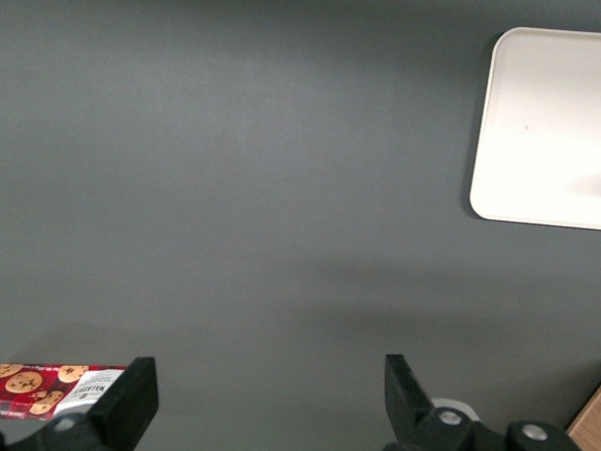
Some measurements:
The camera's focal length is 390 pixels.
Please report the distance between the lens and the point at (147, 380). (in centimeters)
13.8 cm.
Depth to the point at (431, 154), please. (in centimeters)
57.7 cm.
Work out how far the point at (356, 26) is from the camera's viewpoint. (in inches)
21.8 in.
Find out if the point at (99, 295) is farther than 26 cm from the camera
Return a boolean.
True
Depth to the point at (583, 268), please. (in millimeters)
595 mm.
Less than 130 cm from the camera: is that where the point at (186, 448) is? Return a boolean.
True
